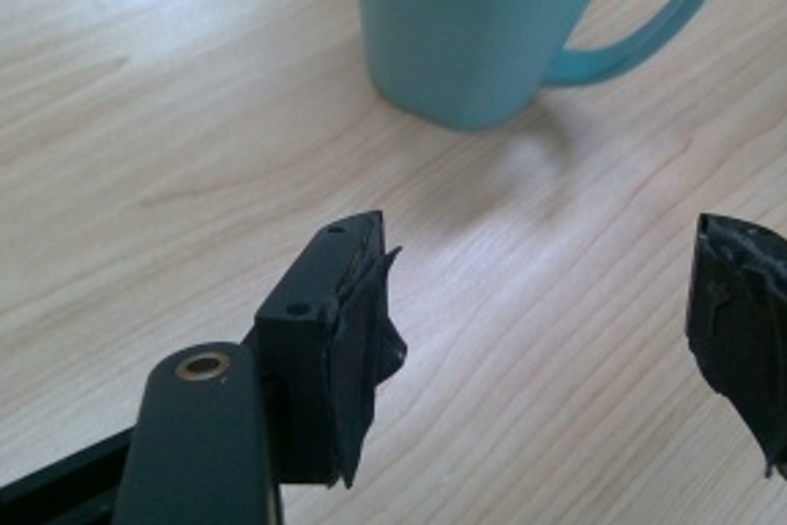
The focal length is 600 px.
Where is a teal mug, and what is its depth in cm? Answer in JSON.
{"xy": [490, 17], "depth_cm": 17.7}
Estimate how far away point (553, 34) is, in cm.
19.0
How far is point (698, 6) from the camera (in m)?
0.182
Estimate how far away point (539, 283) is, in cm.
21.1
